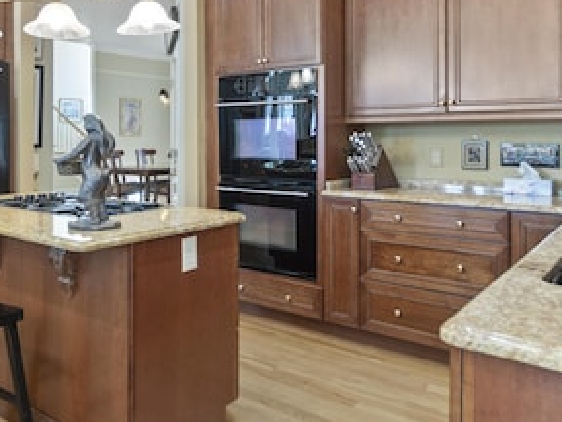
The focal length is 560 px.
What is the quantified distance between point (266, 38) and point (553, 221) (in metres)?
1.88

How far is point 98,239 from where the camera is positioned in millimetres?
1728

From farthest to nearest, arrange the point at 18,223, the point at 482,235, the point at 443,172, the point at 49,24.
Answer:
the point at 443,172, the point at 482,235, the point at 49,24, the point at 18,223

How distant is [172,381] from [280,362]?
118 cm

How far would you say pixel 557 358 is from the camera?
959 mm

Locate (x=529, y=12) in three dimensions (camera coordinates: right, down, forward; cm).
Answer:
(129, -107, 315)

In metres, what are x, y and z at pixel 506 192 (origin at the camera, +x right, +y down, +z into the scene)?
(1.23, -0.13, 3.45)

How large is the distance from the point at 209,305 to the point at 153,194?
17.6 feet

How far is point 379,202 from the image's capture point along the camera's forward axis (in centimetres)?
337

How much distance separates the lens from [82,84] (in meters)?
8.01

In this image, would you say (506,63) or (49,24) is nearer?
(49,24)

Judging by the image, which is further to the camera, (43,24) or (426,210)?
(426,210)

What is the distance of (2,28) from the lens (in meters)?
3.85

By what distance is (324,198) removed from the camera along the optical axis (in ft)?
11.6

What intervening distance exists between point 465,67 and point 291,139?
41.9 inches

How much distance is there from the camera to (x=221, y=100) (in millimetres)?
3805

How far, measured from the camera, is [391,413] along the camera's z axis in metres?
2.78

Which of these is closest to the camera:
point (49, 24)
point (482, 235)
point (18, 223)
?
point (18, 223)

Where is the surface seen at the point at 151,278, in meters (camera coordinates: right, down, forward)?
(-0.47, 0.24, 2.00)

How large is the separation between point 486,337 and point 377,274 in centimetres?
242

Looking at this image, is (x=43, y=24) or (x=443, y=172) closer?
(x=43, y=24)

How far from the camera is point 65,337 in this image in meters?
2.14

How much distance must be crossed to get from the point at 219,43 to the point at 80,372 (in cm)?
245
